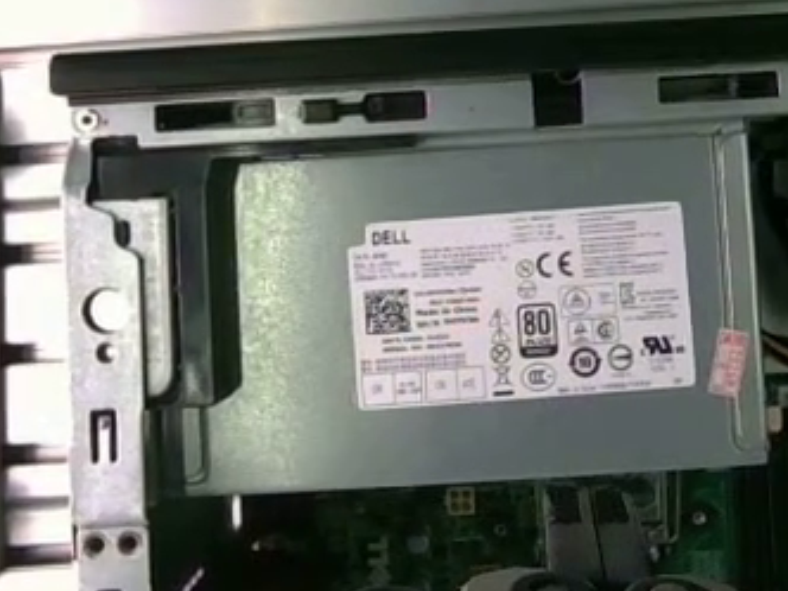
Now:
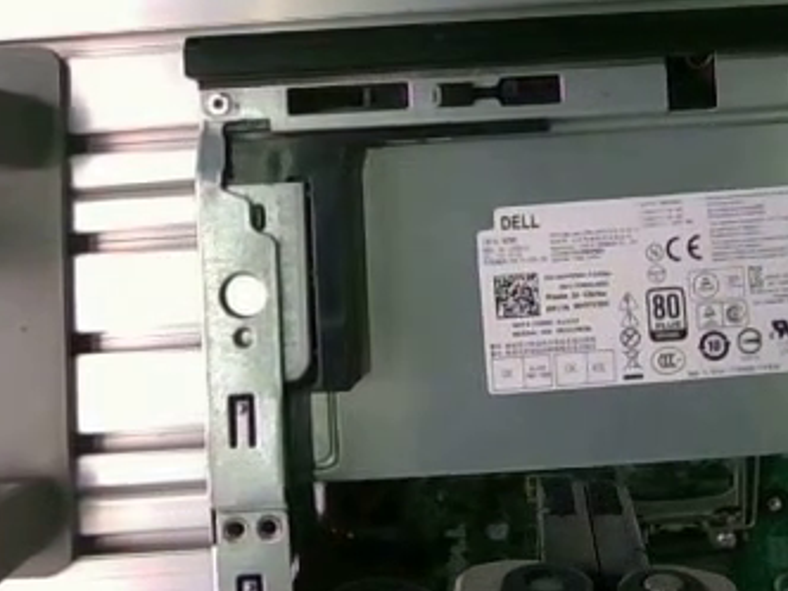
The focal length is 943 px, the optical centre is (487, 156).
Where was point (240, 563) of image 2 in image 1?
[100, 579]
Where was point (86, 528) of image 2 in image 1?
[15, 538]
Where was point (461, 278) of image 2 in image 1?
[332, 294]
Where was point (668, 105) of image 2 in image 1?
[534, 121]
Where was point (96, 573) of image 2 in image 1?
[24, 584]
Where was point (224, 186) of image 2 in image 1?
[89, 202]
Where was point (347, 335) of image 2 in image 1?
[212, 351]
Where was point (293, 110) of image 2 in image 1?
[160, 126]
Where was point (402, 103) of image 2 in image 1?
[269, 119]
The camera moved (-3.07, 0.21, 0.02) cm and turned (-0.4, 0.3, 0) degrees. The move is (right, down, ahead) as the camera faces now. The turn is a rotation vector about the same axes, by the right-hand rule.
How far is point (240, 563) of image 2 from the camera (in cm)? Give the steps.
Same point in image 1: (100, 579)
Lens distortion: small
Corrected for the turn = (100, 579) rotated by (0.4, -0.3, 0) degrees = (95, 572)
Parallax in x = 95 - 240 = -145 px
Pixels from centre = 95 - 487 = -392 px
Depth = (focal length * move right - pixels from centre * move ahead) / parallax = (943 * (-3.07) - (-392) * 0.02) / (-145) = (-2895.01 - (-7.84)) / (-145) = -2887.17 / (-145) = 19.9 cm
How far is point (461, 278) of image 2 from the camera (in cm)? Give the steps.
Same point in image 1: (332, 294)
Lens distortion: small
Corrected for the turn = (332, 294) rotated by (0.4, -0.3, 0) degrees = (327, 287)
Parallax in x = 327 - 461 = -134 px
Pixels from centre = 327 - 487 = -160 px
Depth = (focal length * move right - pixels from centre * move ahead) / parallax = (943 * (-3.07) - (-160) * 0.02) / (-134) = (-2895.01 - (-3.2)) / (-134) = -2891.81 / (-134) = 21.6 cm
